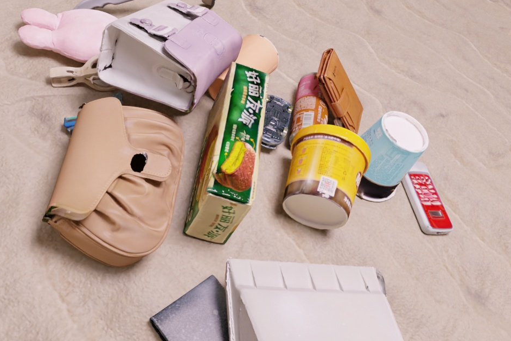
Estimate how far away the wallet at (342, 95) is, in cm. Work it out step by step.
Endpoints: (321, 58), (358, 131)
Physical size ≈ 13.9 cm
Size in pixels = sqrt((358 - 321)^2 + (131 - 58)^2) = 82 px
Focal length ≈ 500 px
Distance = focal length * physical size / size in pixels = 500 * 13.9 / 82 = 84.8 cm
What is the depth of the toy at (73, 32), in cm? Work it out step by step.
Endpoints: (20, 15), (101, 40)
Physical size ≈ 13.3 cm
Size in pixels = sqrt((101 - 20)^2 + (40 - 15)^2) = 85 px
Distance = focal length * physical size / size in pixels = 500 * 13.3 / 85 = 78.2 cm
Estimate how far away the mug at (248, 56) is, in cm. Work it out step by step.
Endpoints: (208, 88), (278, 56)
Physical size ≈ 13.0 cm
Size in pixels = sqrt((278 - 208)^2 + (88 - 56)^2) = 77 px
Distance = focal length * physical size / size in pixels = 500 * 13.0 / 77 = 84.4 cm
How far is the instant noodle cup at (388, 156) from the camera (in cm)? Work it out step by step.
Endpoints: (413, 117), (358, 196)
Physical size ≈ 15.1 cm
Size in pixels = sqrt((413 - 358)^2 + (196 - 117)^2) = 96 px
Distance = focal length * physical size / size in pixels = 500 * 15.1 / 96 = 78.6 cm
